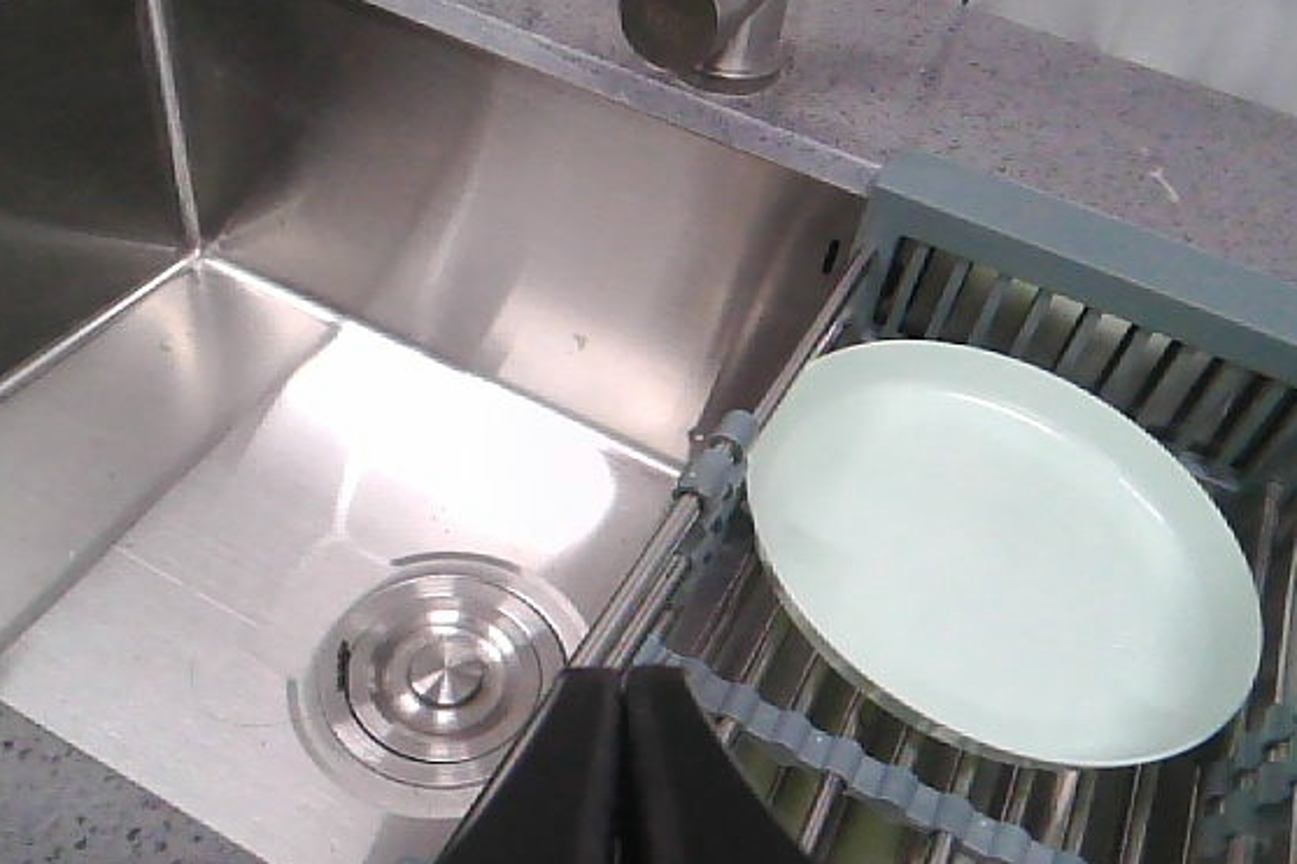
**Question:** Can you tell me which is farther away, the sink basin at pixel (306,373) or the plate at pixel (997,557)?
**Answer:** That's the sink basin.

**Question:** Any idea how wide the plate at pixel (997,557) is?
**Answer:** It measures about 15 centimetres.

